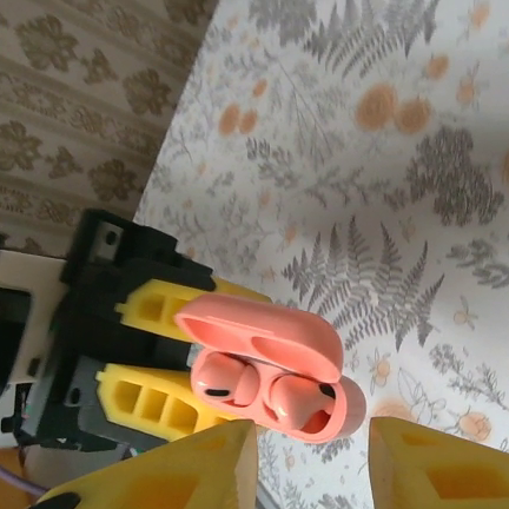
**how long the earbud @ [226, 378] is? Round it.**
2 cm

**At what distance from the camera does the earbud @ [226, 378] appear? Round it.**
15 cm

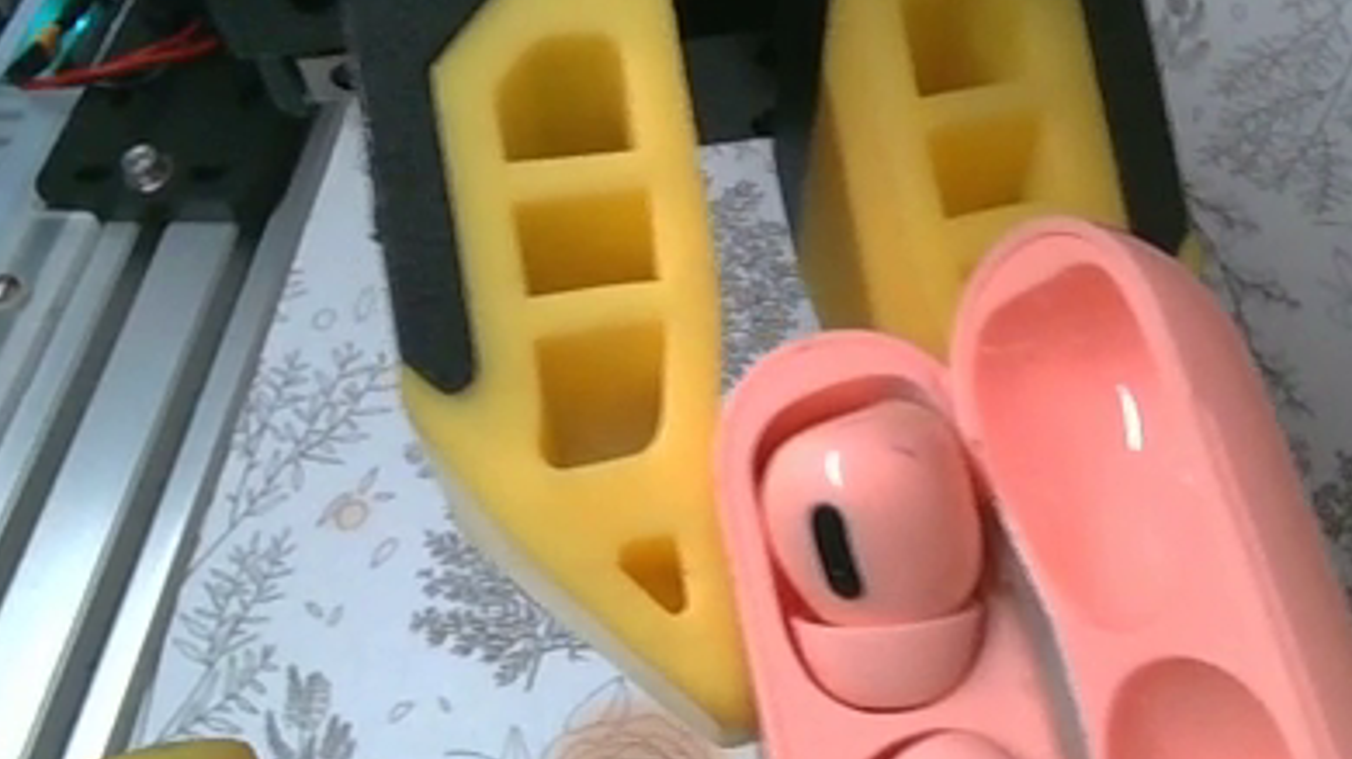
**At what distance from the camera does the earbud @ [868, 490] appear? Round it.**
9 cm

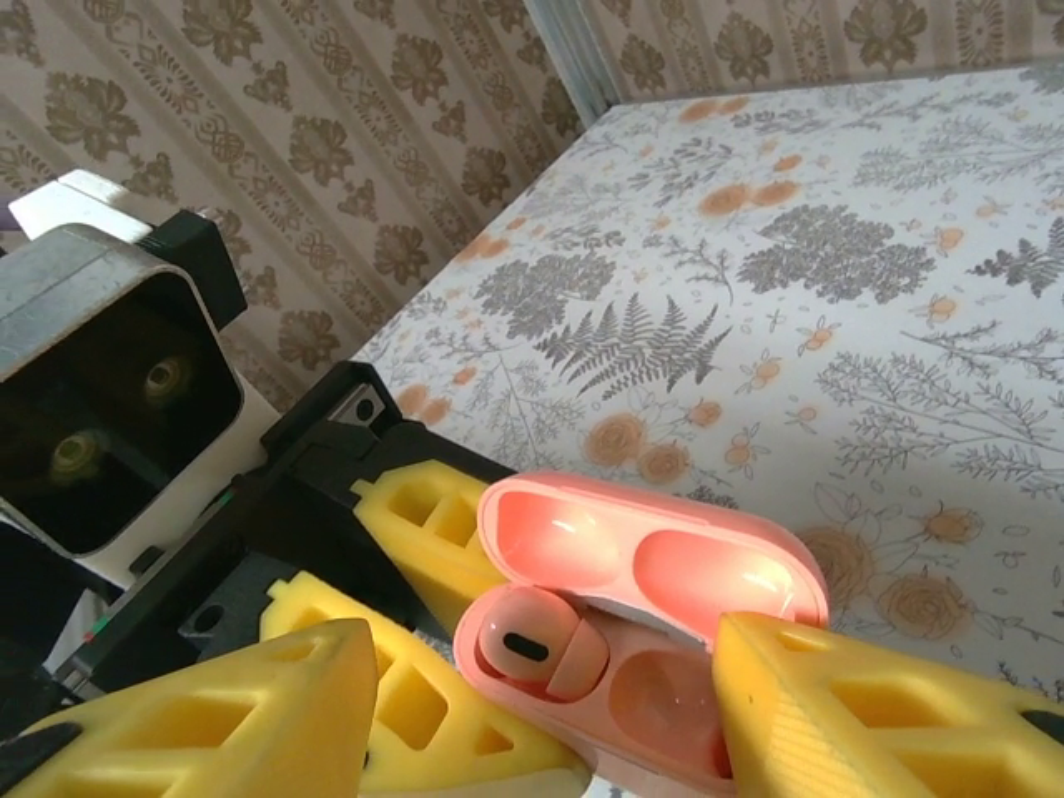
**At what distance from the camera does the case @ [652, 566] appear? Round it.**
10 cm

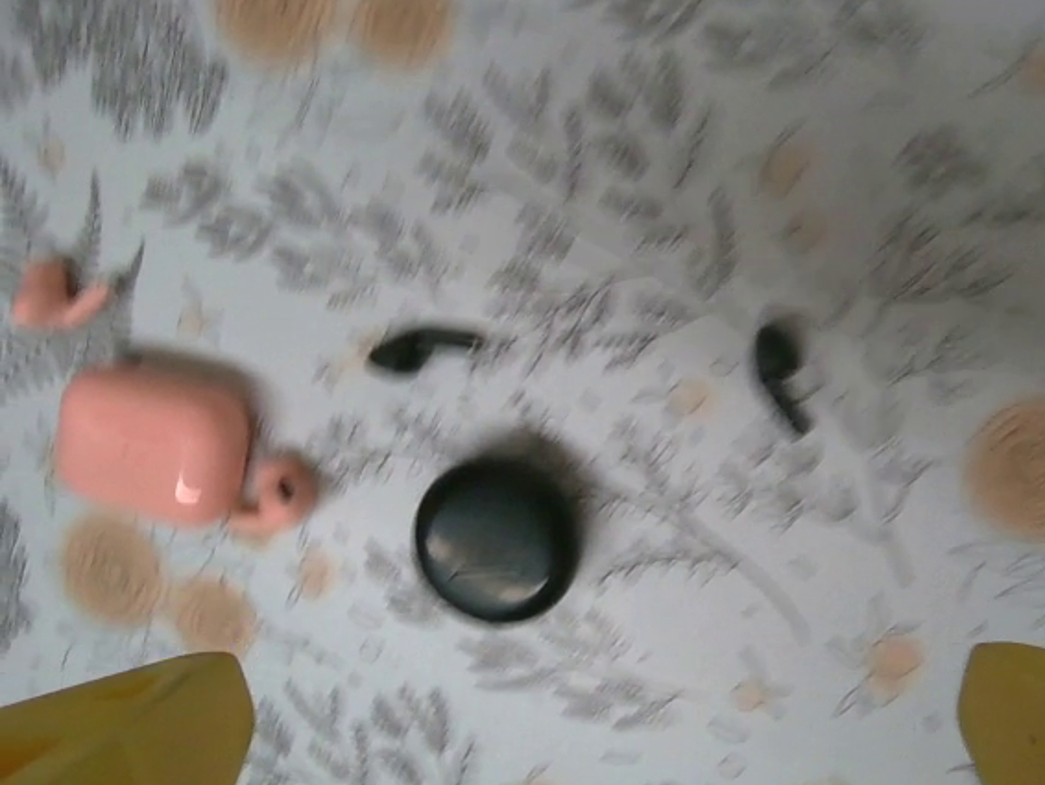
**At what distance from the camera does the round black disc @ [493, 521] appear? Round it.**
20 cm

